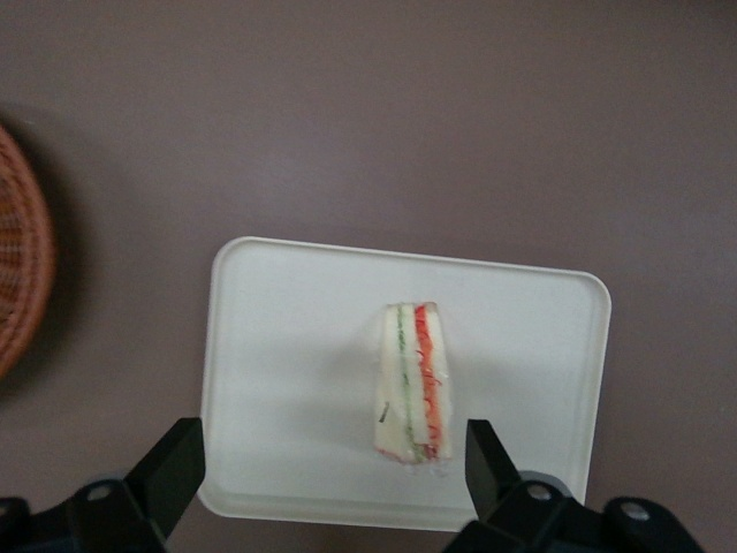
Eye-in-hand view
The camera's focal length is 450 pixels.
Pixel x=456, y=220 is 0 mm above the tabletop.
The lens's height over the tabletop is 423 mm.
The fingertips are 262 mm off the tabletop.
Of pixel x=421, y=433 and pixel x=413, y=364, pixel x=421, y=433 is higher.
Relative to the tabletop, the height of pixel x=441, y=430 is 92 mm.
